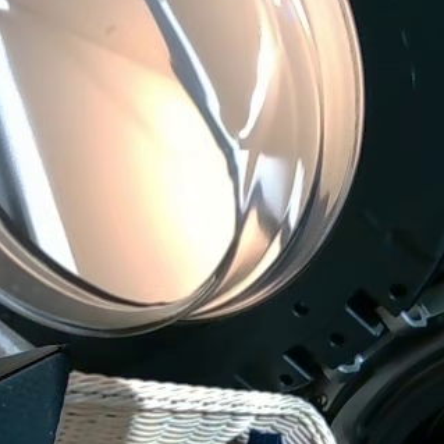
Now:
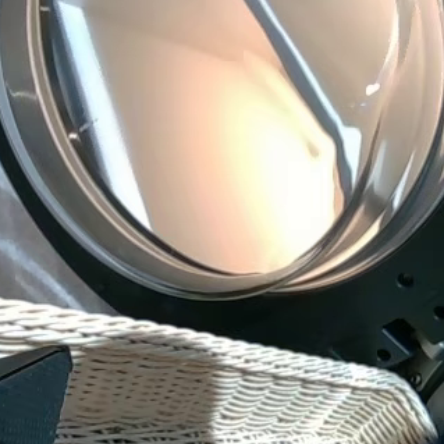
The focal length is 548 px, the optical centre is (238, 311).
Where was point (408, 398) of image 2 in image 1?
[313, 421]
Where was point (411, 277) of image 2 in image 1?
[306, 306]
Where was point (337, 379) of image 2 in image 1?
[238, 408]
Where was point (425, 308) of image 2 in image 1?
[321, 335]
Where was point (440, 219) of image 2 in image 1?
[330, 251]
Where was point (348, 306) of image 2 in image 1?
[250, 334]
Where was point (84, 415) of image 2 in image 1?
out of view
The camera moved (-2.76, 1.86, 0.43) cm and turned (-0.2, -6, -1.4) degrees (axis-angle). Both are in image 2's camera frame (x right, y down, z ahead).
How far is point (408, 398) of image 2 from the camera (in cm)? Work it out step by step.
Match in image 1: (313, 421)
Lens distortion: small
Corrected for the turn = (313, 421) rotated by (0.2, 6, 1.4) degrees = (370, 424)
Shift in x = 370 - 408 = -38 px
Pixels from centre = 370 - 238 = 132 px
Depth = (focal length * move right - pixels from centre * move ahead) / shift = (548 * (-2.76) - 132 * 0.43) / (-38) = (-1512.48 - 56.76) / (-38) = -1569.24 / (-38) = 41.3 cm
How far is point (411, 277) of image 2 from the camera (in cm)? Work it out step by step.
Match in image 1: (306, 306)
Lens distortion: small
Corrected for the turn = (306, 306) rotated by (0.2, 6, 1.4) degrees = (365, 306)
Shift in x = 365 - 411 = -46 px
Pixels from centre = 365 - 238 = 127 px
Depth = (focal length * move right - pixels from centre * move ahead) / shift = (548 * (-2.76) - 127 * 0.43) / (-46) = (-1512.48 - 54.61) / (-46) = -1567.09 / (-46) = 34.1 cm
